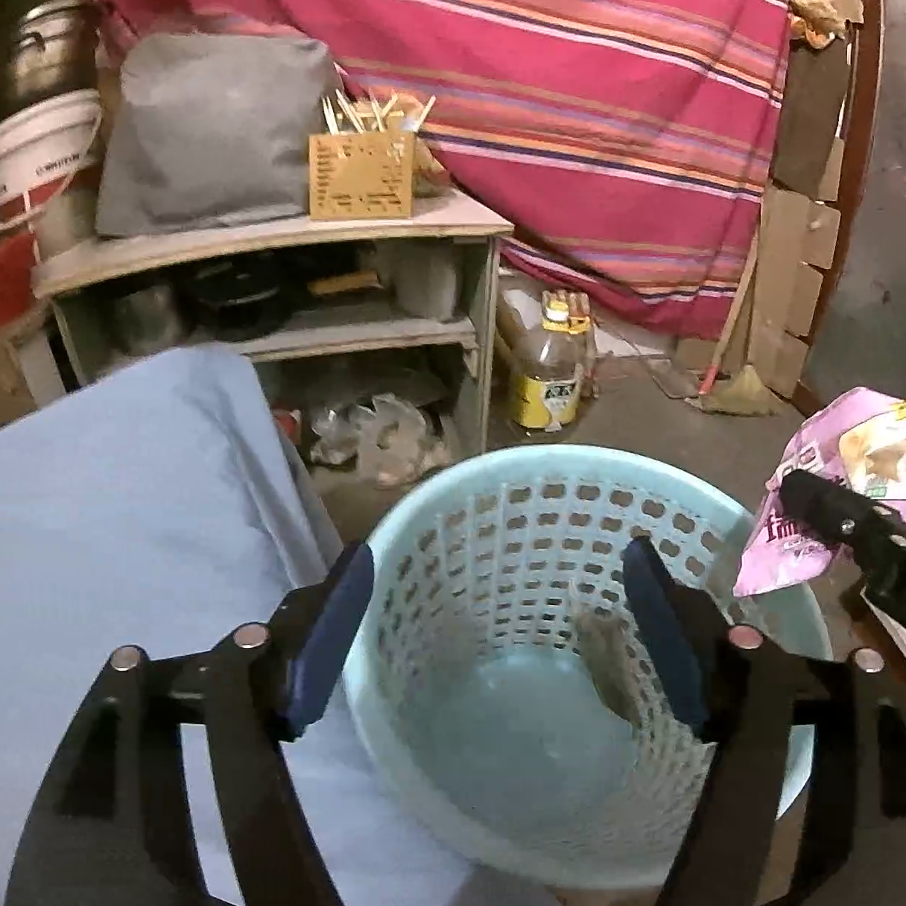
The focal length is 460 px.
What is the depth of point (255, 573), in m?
0.21
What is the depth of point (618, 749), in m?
0.31
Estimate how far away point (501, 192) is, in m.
0.93
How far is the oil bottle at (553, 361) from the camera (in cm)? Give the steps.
True size ≈ 15.8 cm
Endpoints: (513, 360), (581, 363)
Apparent size = √((581 - 513)² + (363 - 360)²) = 68 px
Depth = focal length · true size / apparent size = 460 · 15.8 / 68 = 106.9 cm
